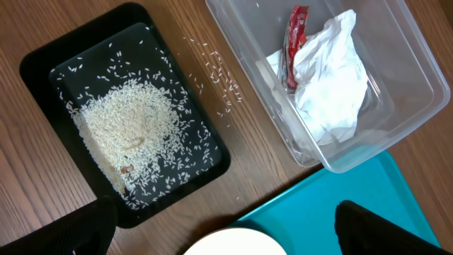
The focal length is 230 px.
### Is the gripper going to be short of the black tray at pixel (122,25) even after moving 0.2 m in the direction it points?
yes

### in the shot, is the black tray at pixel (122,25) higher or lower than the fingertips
higher

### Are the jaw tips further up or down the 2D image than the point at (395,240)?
up

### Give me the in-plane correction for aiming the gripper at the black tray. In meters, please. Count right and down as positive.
[-0.157, -0.060]

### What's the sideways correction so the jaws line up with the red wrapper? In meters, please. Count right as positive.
0.100

